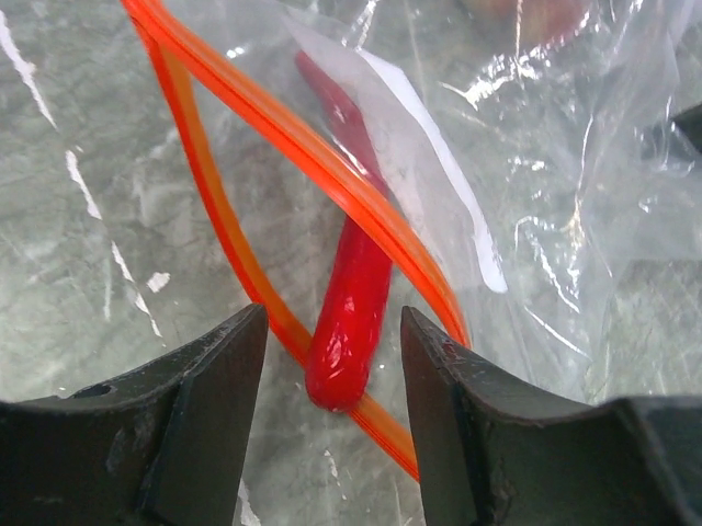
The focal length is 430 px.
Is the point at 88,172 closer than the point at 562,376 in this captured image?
Yes

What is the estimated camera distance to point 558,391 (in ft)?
0.73

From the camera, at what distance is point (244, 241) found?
18.6 cm

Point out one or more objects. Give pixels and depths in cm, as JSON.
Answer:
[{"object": "red pepper-shaped fake food", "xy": [353, 297], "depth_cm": 17.4}]

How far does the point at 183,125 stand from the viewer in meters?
0.18

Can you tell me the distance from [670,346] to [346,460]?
0.21m

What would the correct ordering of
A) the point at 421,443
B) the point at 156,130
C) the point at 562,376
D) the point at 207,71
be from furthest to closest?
the point at 562,376 > the point at 156,130 > the point at 207,71 > the point at 421,443

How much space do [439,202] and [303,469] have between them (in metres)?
0.13

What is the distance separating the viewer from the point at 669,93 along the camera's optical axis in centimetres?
31.7

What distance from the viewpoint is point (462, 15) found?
0.869ft

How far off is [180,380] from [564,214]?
24.0 centimetres

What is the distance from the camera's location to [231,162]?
0.19 m

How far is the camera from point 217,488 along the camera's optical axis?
99 millimetres

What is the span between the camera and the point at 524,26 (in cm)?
28.1

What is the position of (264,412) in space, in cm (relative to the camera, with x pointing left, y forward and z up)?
(3.4, 17.3, -5.9)

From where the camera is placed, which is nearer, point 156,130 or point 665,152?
point 156,130

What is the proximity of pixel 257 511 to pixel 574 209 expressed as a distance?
0.765ft

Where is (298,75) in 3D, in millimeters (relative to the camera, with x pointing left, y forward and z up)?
(25, 213, 95)
